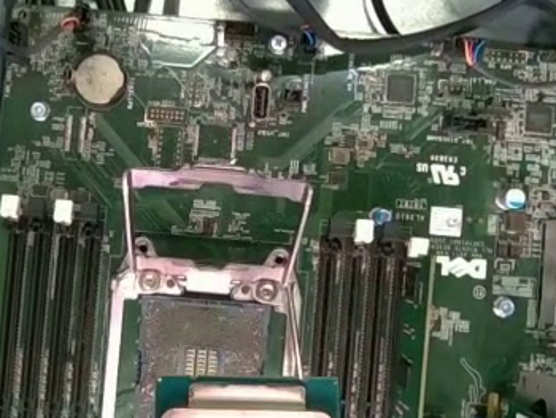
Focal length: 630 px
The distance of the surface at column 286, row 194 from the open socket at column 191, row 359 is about 8 cm.
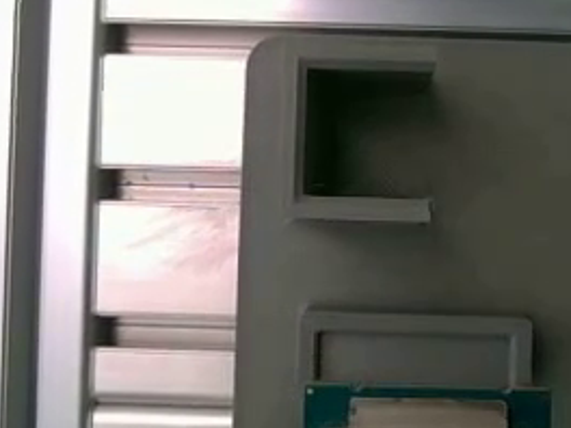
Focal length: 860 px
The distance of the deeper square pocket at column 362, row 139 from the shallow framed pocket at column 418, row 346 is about 6 cm.
